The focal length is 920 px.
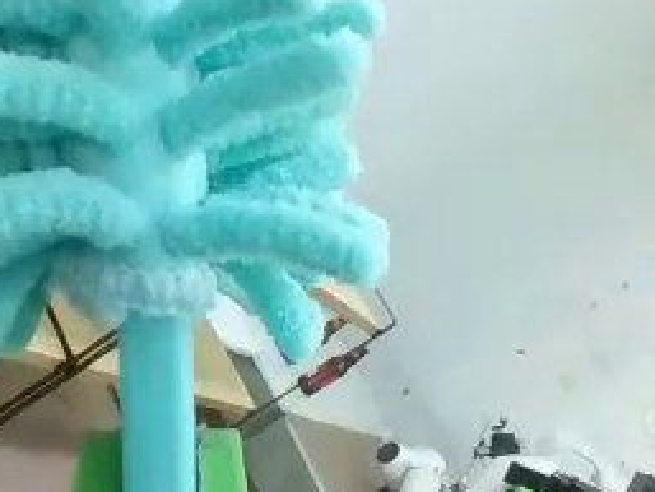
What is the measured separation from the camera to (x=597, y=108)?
148.37 inches

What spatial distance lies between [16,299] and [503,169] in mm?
3878

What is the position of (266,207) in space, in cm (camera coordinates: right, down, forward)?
(-0.7, -0.5, 11.4)

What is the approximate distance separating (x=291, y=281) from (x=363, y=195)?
368.1 centimetres

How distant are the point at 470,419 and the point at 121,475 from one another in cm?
370.6

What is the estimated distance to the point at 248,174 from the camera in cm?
12.1

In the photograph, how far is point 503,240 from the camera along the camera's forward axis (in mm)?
3812

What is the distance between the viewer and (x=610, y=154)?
371.2cm

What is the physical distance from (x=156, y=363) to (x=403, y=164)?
11.969 ft

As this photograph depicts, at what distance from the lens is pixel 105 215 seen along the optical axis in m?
0.103

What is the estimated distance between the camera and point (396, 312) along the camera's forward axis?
3.916 metres

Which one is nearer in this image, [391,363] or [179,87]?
[179,87]

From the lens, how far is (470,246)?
152.03 inches

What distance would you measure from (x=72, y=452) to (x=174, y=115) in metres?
0.923

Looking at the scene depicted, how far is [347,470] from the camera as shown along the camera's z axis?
2356 mm

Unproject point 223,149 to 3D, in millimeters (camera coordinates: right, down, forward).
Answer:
(-13, -12, 118)

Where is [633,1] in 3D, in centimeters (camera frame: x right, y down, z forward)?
(117.7, -90.4, 330.5)

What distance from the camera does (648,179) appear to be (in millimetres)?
3641
